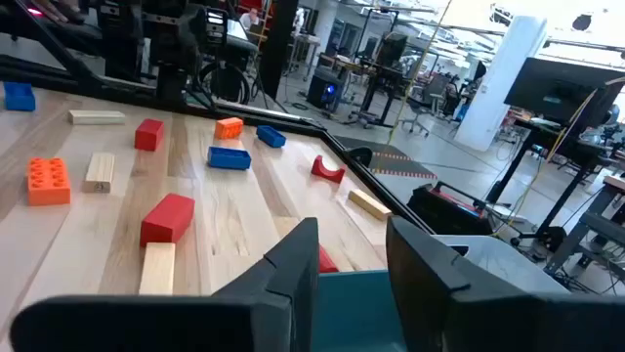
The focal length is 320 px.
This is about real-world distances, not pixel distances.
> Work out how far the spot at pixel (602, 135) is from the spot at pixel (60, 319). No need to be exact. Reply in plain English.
Around 3.5 m, point to point.
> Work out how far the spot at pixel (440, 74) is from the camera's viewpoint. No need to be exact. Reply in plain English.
I'd say 5.2 m.
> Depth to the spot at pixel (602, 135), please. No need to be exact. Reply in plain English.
Roughly 2.6 m from the viewpoint.
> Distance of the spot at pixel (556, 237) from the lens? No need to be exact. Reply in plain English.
Estimated at 3.0 m.
